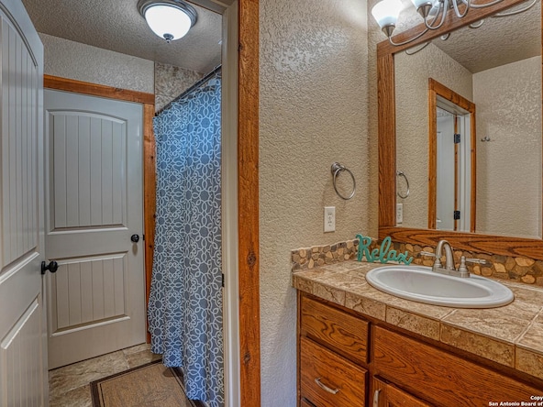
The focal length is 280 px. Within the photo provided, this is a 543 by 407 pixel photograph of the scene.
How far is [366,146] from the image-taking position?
4.99 feet

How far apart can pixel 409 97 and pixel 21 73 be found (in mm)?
1647

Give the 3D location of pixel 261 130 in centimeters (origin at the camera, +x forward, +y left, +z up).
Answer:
(112, 4, 29)

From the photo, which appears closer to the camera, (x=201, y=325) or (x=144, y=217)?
(x=201, y=325)

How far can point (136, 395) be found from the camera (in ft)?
5.76

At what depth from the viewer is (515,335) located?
25.7 inches

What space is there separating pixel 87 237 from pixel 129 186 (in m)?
0.49

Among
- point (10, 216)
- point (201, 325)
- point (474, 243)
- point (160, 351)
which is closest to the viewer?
point (10, 216)

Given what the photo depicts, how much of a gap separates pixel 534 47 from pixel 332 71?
0.76 m

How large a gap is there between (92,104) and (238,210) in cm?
180

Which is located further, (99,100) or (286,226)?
(99,100)

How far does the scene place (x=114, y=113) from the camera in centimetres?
222

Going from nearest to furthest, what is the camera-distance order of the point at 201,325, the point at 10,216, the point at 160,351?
1. the point at 10,216
2. the point at 201,325
3. the point at 160,351

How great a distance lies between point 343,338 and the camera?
1.00 metres

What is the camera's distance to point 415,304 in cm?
85

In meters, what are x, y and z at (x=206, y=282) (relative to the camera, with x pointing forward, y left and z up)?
(1.52, 0.35, -0.43)

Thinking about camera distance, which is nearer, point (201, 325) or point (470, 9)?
point (470, 9)

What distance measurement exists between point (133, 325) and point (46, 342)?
3.31 feet

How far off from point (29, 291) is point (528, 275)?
6.18ft

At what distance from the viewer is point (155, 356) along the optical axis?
219 centimetres

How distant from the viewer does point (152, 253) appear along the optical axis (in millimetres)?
2374

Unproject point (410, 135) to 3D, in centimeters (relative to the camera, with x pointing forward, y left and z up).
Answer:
(142, -71, 35)

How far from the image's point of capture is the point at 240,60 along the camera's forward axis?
3.49ft
